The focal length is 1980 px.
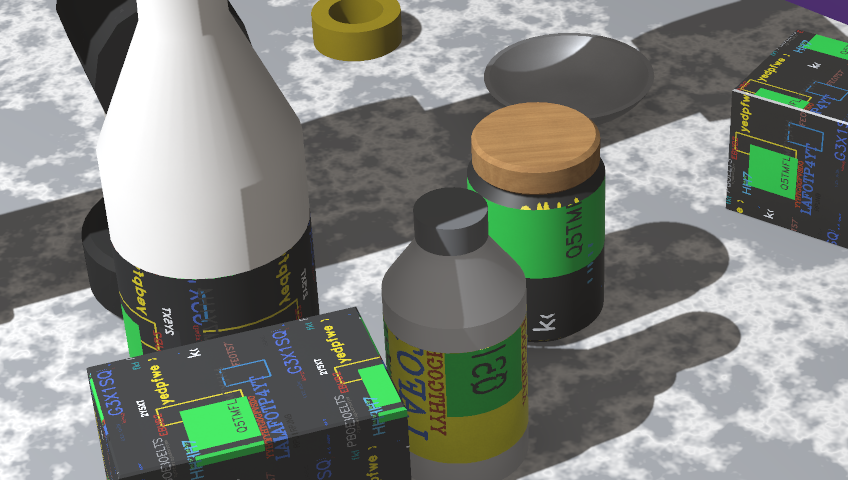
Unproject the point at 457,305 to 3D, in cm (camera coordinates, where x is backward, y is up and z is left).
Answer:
(-79.2, -2.6, -1.3)

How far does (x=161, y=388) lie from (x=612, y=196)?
16.25 inches

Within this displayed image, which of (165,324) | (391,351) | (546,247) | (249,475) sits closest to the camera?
(249,475)

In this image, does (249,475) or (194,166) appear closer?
(249,475)

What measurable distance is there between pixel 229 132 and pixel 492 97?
421 millimetres

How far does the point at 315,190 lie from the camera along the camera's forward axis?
103.4 cm

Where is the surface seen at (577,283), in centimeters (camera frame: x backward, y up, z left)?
(-90.1, -2.0, -7.0)

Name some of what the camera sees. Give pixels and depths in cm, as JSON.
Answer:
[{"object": "bottle", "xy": [458, 342], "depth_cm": 79.6}]

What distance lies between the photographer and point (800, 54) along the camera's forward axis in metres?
0.987

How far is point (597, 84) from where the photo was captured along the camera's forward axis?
110.1 cm

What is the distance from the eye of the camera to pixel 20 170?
41.81 inches

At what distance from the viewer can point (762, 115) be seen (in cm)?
96.0

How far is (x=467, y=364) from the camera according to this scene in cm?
80.3

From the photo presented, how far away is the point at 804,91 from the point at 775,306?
107 mm

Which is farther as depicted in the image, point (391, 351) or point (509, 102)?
point (509, 102)

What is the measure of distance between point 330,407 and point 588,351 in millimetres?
292

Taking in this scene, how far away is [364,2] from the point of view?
3.825 feet

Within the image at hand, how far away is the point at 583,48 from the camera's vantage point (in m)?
1.115
